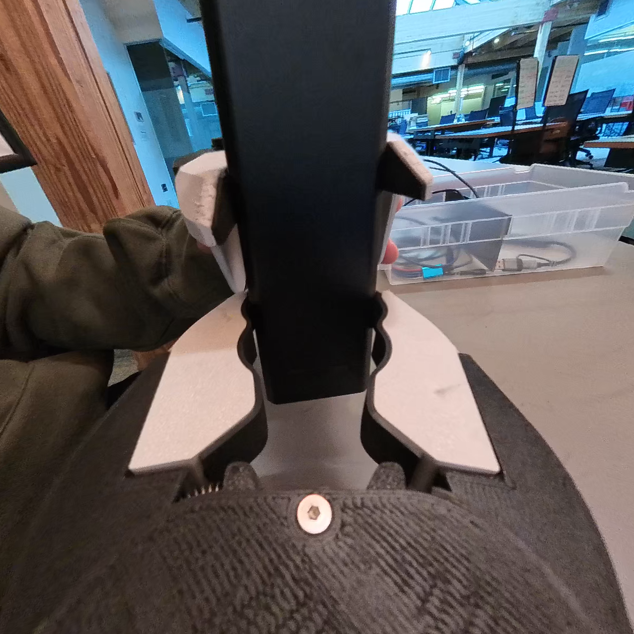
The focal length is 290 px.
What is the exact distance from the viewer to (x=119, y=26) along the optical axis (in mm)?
3790

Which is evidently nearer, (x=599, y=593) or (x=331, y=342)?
(x=599, y=593)

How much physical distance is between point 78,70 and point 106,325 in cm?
71.1

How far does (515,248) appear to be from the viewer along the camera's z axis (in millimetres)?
356

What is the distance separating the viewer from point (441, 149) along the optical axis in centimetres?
429.5

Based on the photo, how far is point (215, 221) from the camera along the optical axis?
8.4 centimetres

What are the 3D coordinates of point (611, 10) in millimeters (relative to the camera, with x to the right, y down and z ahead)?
(4922, -5135, 4786)

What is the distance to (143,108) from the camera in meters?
4.374

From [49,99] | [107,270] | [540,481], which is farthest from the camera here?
[49,99]

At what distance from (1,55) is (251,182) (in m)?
0.895

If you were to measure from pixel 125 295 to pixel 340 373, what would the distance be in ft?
0.780

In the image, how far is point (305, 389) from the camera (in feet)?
0.434

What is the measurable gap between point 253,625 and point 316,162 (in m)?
0.102

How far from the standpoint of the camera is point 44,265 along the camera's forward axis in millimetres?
261

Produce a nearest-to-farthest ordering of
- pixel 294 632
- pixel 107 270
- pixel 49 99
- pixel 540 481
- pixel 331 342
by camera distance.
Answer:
pixel 294 632
pixel 540 481
pixel 331 342
pixel 107 270
pixel 49 99

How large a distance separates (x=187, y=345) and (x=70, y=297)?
24.9cm

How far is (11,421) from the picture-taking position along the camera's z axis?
0.203 meters

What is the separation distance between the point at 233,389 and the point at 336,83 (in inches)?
3.47

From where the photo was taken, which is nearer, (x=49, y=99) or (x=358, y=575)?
(x=358, y=575)

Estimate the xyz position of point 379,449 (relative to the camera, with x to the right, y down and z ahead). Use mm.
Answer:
(16, 33, 74)

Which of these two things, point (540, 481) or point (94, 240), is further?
point (94, 240)

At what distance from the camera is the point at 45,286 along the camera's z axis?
0.256 metres

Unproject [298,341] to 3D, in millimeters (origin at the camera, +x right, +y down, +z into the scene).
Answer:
(-8, 9, 120)
